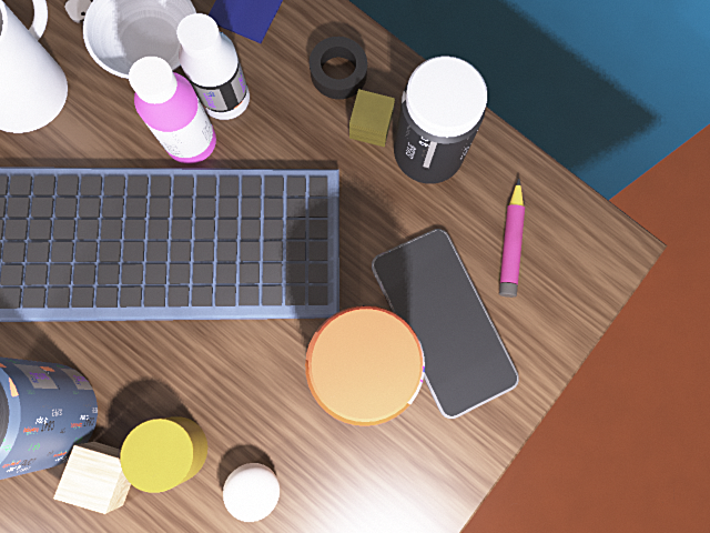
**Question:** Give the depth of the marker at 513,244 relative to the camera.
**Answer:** 55.6 cm.

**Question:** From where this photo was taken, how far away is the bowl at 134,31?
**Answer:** 60.4 cm.

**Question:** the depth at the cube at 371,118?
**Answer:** 55.9 cm.

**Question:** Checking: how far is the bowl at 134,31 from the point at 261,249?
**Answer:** 23.7 cm.

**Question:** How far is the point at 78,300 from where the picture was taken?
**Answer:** 54.3 cm.

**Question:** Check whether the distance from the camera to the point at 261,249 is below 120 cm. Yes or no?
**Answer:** Yes.

